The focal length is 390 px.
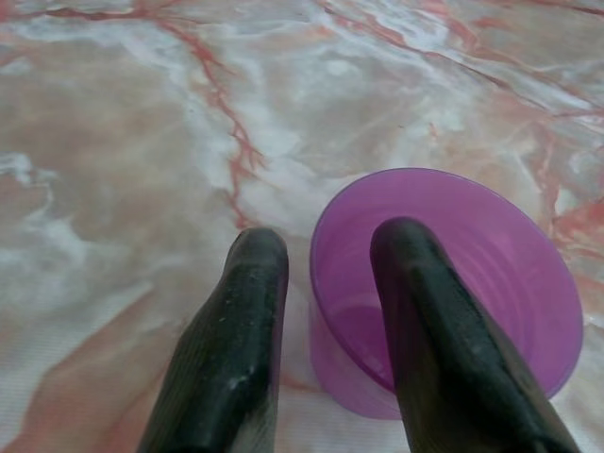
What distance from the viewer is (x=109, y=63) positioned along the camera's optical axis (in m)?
0.289

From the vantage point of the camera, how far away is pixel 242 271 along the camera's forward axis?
0.077 m

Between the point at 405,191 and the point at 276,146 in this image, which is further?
the point at 276,146

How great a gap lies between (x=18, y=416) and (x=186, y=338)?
13.3 cm

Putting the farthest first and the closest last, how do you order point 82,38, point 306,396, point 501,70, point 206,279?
point 501,70, point 82,38, point 206,279, point 306,396

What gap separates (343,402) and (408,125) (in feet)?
0.674

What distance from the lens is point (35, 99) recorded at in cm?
25.5

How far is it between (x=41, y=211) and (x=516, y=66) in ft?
1.374

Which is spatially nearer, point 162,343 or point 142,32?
point 162,343

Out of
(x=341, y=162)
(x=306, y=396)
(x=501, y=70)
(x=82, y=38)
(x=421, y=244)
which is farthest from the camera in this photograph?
(x=501, y=70)

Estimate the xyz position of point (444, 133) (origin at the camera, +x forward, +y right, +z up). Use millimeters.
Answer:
(289, 106, 67)

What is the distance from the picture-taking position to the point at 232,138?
10.07 inches

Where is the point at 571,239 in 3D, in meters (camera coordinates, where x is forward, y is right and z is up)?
(0.240, 0.169, -0.010)

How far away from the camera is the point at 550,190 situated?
10.52 inches

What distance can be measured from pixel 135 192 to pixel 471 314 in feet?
0.657

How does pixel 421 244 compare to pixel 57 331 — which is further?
pixel 57 331

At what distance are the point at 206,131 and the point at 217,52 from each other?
101 millimetres

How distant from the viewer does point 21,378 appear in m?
0.155

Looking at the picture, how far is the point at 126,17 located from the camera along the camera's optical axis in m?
0.333

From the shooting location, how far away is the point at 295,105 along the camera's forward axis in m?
0.286

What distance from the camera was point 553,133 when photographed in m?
0.313

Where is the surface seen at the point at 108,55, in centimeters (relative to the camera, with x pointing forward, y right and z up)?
(29.6, -15.0, 12.9)

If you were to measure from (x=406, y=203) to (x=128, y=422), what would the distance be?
0.448 feet
